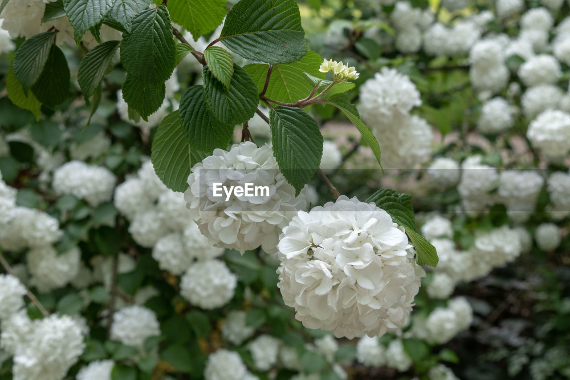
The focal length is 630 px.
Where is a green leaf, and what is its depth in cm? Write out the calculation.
Position in the image: (295, 144)
Opposite edges: (287, 107), (299, 192)
Size in pixels = sqrt((299 - 287)**2 + (192 - 107)**2) = 86 px
Real size ~ 4.9 cm
Distance from the camera = focal length * real size / size in pixels = 630 * 4.9 / 86 = 35.9 cm
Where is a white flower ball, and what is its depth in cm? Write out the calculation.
Position in the image: (347, 268)
Opposite edges: (288, 225), (407, 313)
Size in pixels = sqrt((407 - 288)**2 + (313 - 225)**2) = 148 px
Real size ~ 7.9 cm
Distance from the camera = focal length * real size / size in pixels = 630 * 7.9 / 148 = 33.6 cm
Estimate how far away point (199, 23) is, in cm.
39.6
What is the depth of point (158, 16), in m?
0.352
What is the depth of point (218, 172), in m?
0.356
